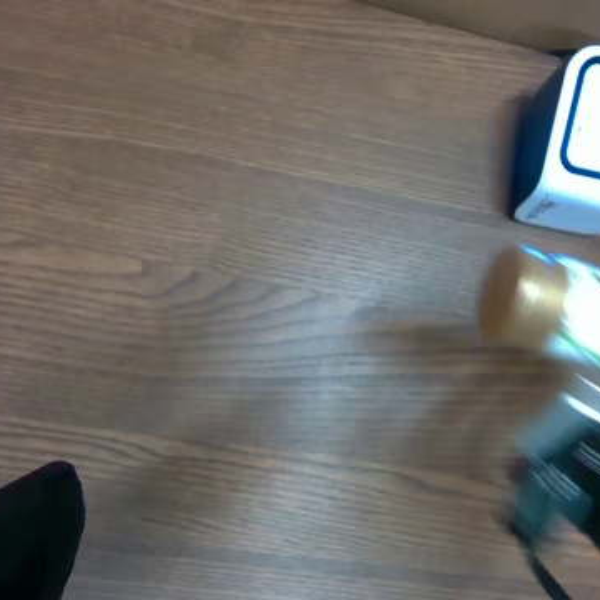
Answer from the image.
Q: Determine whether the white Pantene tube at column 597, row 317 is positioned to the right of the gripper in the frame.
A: yep
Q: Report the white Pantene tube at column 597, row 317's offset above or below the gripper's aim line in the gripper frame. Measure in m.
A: 0.052 m down
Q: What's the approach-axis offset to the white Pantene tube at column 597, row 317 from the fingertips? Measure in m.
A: 0.165 m
